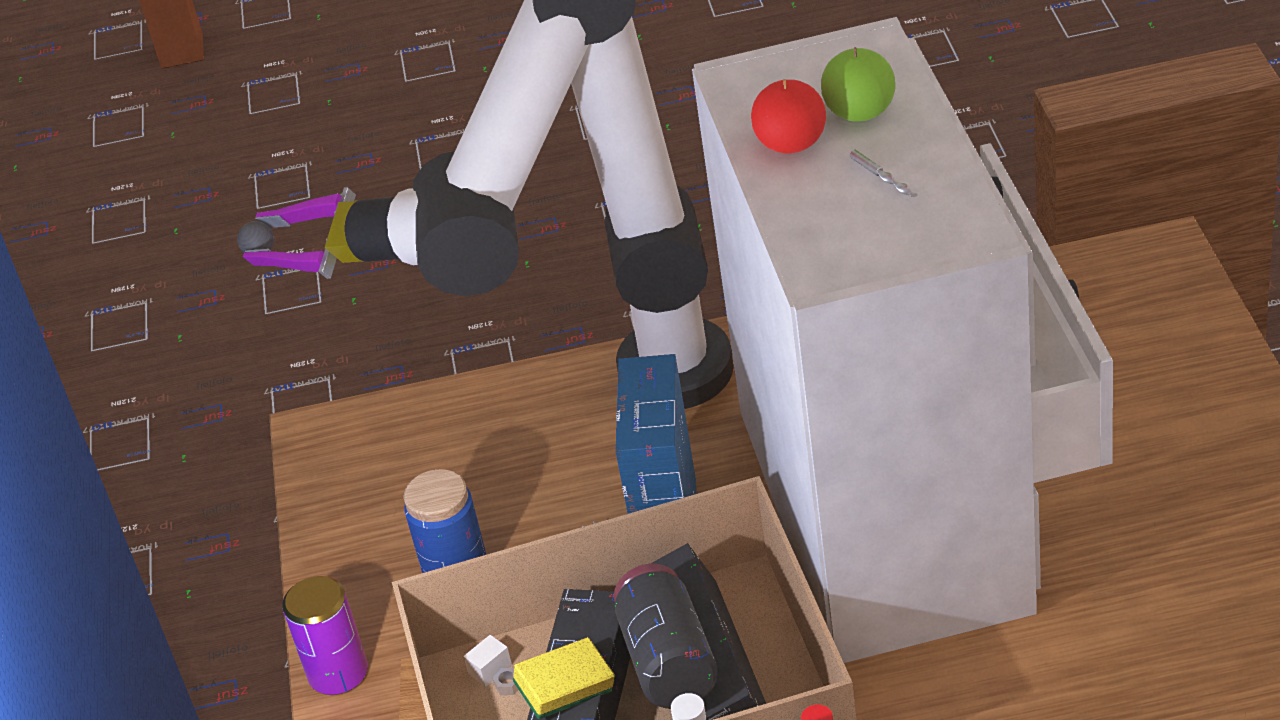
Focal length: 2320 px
The point at column 435, row 665 is how far from the camera, in cm?

approx. 247 cm

Judging from the image, how far is the point at column 838, row 613 from the jar located at column 442, row 520, in cm?

approx. 43 cm

In this picture, how far from the camera is the can located at column 325, row 635, in cm?

approx. 240 cm

